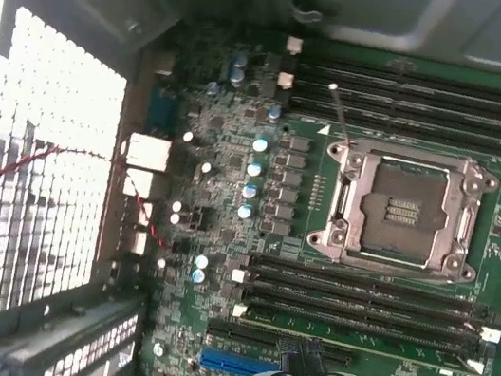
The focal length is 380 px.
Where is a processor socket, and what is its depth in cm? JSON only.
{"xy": [405, 203], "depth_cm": 22.4}
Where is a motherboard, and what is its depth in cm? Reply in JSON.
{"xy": [378, 203], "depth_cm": 22.4}
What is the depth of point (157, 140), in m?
0.208
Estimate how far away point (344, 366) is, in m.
0.232
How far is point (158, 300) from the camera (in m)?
0.243
